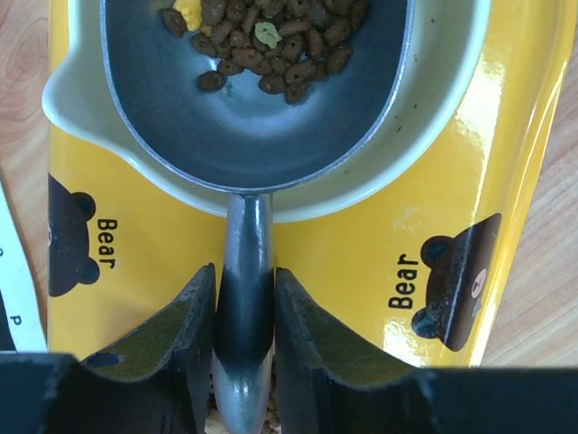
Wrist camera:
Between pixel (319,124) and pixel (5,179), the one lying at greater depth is pixel (5,179).
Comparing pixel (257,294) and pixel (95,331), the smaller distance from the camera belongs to pixel (257,294).
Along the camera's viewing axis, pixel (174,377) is 6.0 centimeters out.
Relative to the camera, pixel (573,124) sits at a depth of 17.9 centimeters.
